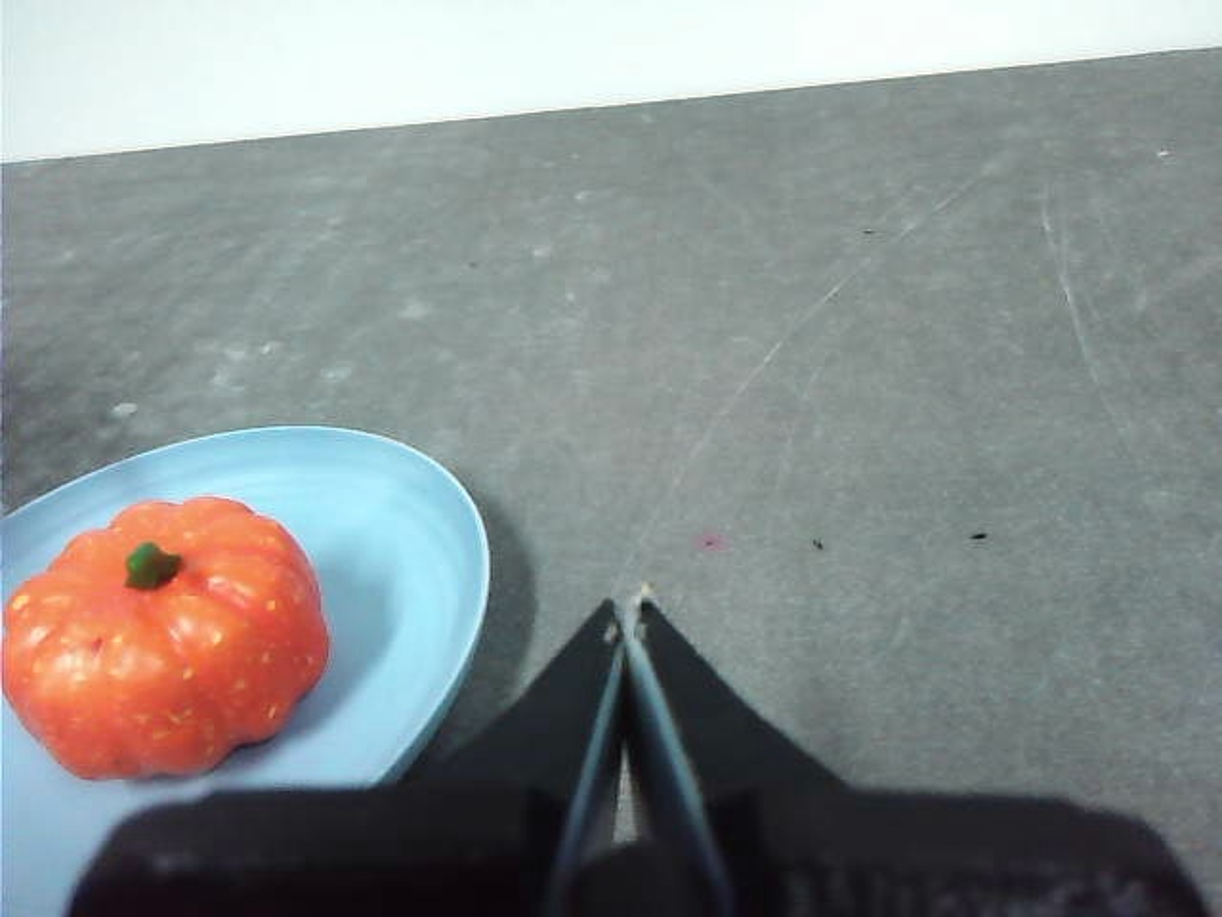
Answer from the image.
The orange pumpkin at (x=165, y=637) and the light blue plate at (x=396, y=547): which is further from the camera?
The light blue plate
